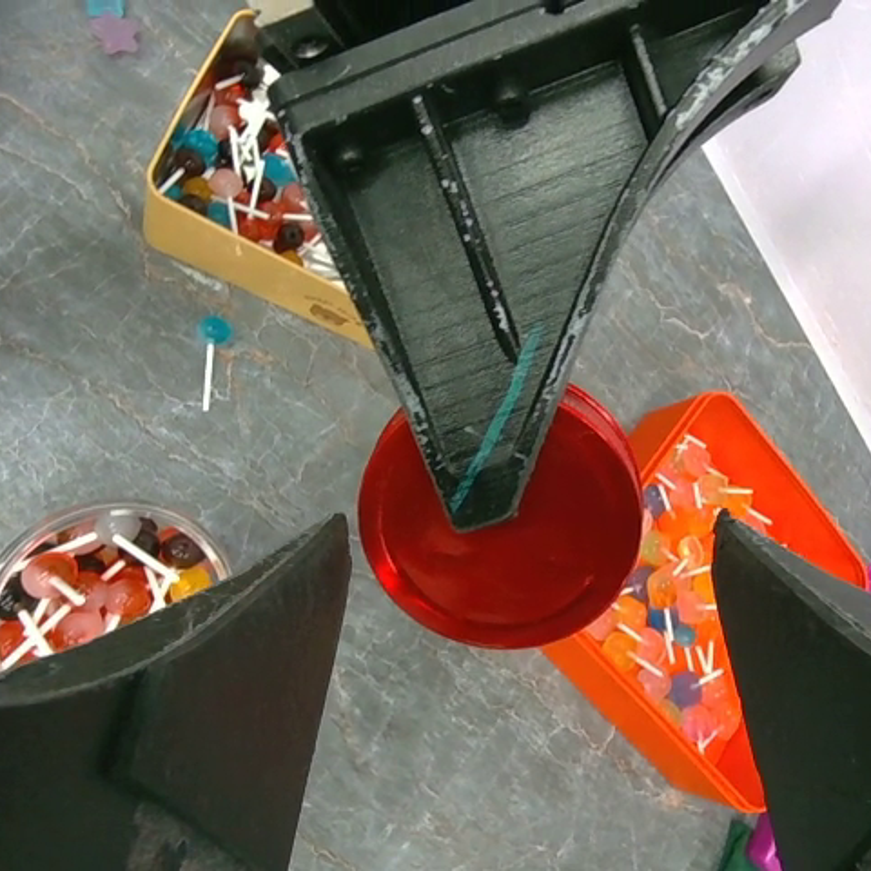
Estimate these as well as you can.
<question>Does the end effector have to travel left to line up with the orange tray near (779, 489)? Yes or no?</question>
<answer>no</answer>
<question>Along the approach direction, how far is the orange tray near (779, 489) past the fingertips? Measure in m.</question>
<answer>about 0.200 m</answer>
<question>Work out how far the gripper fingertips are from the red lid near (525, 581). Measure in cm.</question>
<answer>about 1.3 cm</answer>
